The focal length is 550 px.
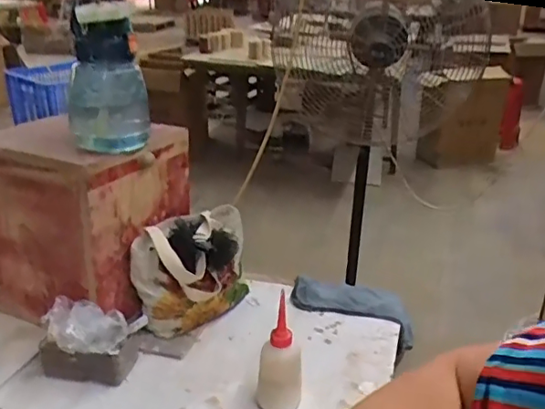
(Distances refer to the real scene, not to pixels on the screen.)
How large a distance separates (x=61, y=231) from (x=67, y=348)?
170 mm

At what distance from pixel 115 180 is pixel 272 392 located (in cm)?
38.3

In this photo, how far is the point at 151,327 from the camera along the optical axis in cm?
89.5

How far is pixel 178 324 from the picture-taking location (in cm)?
90.9

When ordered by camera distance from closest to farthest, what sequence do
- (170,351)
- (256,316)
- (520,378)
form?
1. (520,378)
2. (170,351)
3. (256,316)

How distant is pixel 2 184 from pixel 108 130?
0.195 metres

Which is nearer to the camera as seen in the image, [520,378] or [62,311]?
[520,378]

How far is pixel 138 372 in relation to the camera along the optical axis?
832 millimetres

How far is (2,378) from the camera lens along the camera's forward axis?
791 mm

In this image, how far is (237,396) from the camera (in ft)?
2.533

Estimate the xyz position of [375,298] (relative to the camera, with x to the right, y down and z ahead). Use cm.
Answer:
(19.5, 17.7, 102.4)

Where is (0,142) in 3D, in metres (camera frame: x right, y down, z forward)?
(-0.597, -0.135, 1.216)

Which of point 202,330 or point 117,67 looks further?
point 202,330

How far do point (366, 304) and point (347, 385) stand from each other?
23.9 centimetres

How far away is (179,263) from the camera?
83.8cm

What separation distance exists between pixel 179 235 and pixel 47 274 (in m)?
0.212

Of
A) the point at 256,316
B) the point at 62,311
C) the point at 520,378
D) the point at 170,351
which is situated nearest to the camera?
the point at 520,378

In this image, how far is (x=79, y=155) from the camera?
0.784 m

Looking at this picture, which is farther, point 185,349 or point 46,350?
point 185,349

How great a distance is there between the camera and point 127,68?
0.794 metres

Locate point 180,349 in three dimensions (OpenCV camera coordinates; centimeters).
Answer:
(-14.9, 23.4, 88.5)

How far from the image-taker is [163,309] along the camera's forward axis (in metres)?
0.887

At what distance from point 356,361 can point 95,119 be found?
53.7 cm
